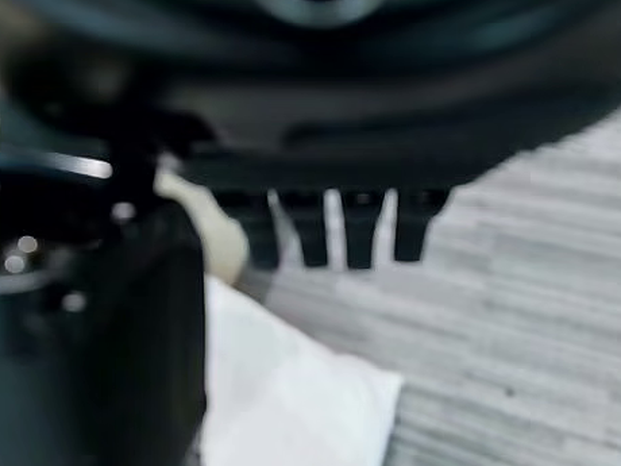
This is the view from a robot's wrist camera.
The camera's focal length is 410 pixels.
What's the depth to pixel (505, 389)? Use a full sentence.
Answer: Pixel (505, 389) has a depth from the camera of 54.2 centimeters.
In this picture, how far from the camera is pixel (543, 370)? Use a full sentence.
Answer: Pixel (543, 370) lies at roughly 54.0 centimeters from the camera.
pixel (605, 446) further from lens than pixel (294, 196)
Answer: yes
